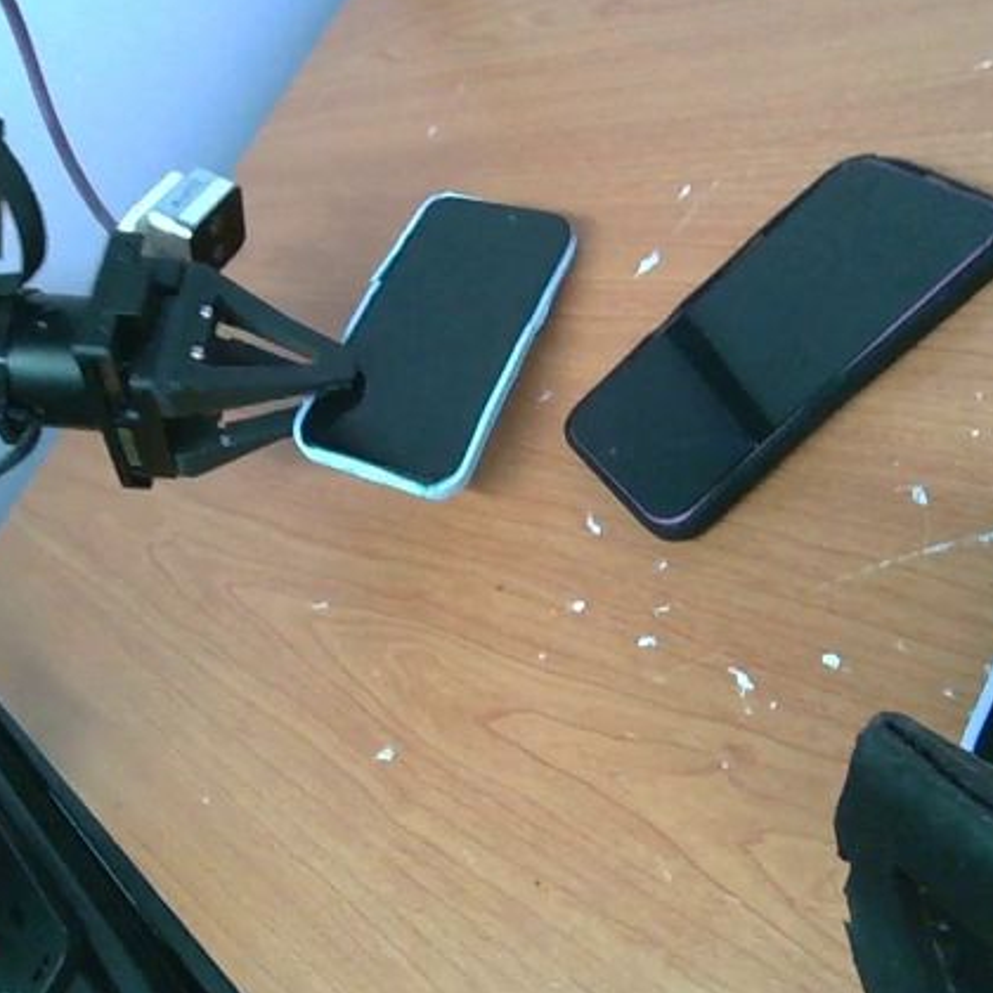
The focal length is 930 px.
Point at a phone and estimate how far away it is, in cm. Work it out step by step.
Position in the image: (873, 256)
Opposite edges: (610, 487), (956, 182)
Apparent size = √((956 − 610)² + (487 − 182)²) = 461 px
Real size ≈ 15.1 cm
Distance from the camera = focal length × real size / apparent size = 930 × 15.1 / 461 = 30.5 cm
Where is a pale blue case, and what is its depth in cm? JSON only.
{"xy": [322, 457], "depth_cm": 38.9}
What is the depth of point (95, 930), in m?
0.381
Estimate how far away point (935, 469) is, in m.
0.271
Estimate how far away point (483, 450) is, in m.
0.392
